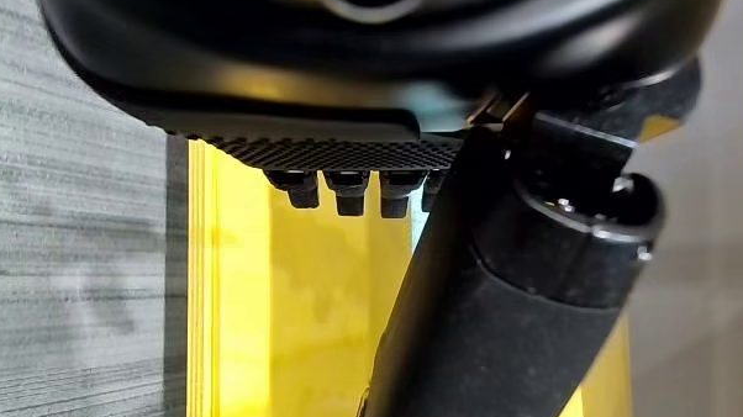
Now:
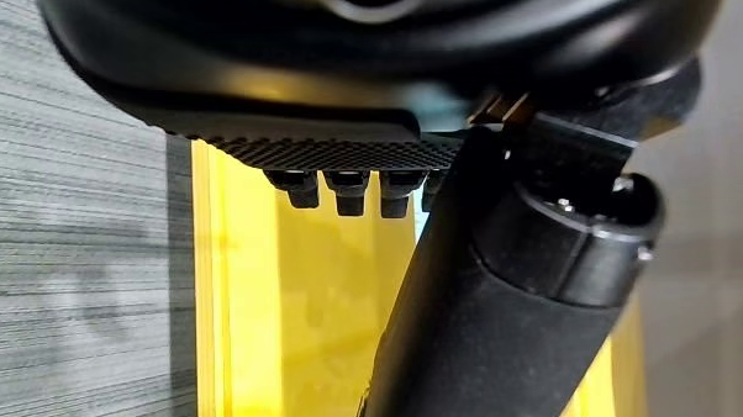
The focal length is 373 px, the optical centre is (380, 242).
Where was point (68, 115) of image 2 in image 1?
[71, 103]
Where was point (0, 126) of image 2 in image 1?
[5, 112]
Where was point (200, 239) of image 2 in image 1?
[192, 228]
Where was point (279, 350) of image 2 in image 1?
[266, 339]
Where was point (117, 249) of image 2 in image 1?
[115, 235]
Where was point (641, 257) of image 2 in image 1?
on the gripper
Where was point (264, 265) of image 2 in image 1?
[254, 256]
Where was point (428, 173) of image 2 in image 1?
on the gripper
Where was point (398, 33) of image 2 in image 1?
on the gripper
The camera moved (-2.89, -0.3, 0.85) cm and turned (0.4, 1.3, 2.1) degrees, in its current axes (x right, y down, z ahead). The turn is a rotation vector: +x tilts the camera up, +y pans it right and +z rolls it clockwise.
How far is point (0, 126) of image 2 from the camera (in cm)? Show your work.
Match in image 1: (5, 112)
Lens distortion: small
Corrected for the turn = (5, 112) rotated by (-0.4, -1.3, -2.1) degrees = (-16, 126)
Disparity in x = -16 − 0 = -16 px
Pixels from centre = -16 − 380 = -396 px
Depth = (focal length × move right − pixels from centre × move ahead) / disparity = (373 × (-2.89) − (-396) × 0.85) / (-16) = (-1077.97 − (-336.6)) / (-16) = -741.37 / (-16) = 46.3 cm
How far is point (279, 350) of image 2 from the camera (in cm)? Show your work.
Match in image 1: (266, 339)
Lens distortion: small
Corrected for the turn = (266, 339) rotated by (-0.4, -1.3, -2.1) degrees = (260, 347)
Disparity in x = 260 − 279 = -19 px
Pixels from centre = 260 − 380 = -120 px
Depth = (focal length × move right − pixels from centre × move ahead) / disparity = (373 × (-2.89) − (-120) × 0.85) / (-19) = (-1077.97 − (-102)) / (-19) = -975.97 / (-19) = 51.4 cm
